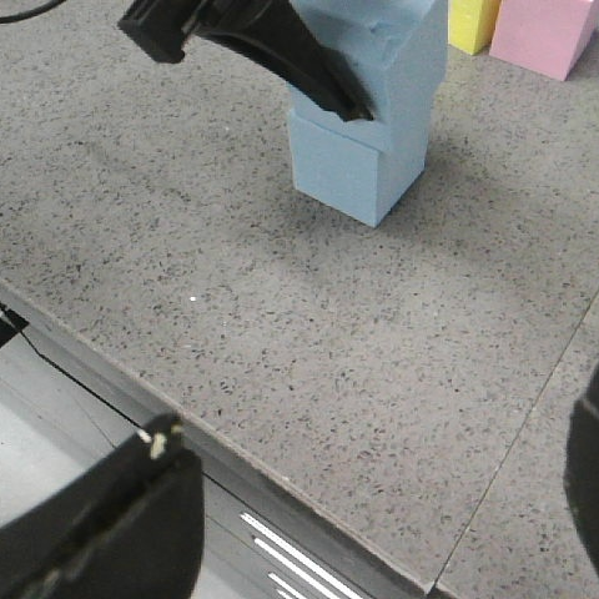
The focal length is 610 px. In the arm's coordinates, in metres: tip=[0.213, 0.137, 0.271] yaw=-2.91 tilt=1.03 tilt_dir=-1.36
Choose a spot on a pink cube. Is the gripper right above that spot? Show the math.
Pink cube: at (540, 36)
Where the gripper would land: below the picture
Error right in the picture ≈ 0.122 m
Error up in the picture ≈ 0.357 m
Picture right, in the arm's axes = (cos(yaw), sin(yaw)) = (cos(-2.91), sin(-2.91)) = (-0.973, -0.230)
Picture up, in the arm's axes = (-sin(yaw), cos(yaw)) = (0.230, -0.973)
Move = error right × picture right + error up × picture up = 0.122 × (-0.973, -0.230) + 0.357 × (0.230, -0.973) = (-0.037, -0.375) m
New position = tip + move = (0.213, 0.137) + (-0.037, -0.375) = (0.176, -0.238) m
Distance to move = √((-0.037)² + (-0.375)²) = 0.377 m
Lined up (within 0.02 m)? 0.377 ≥ 0.02, so no
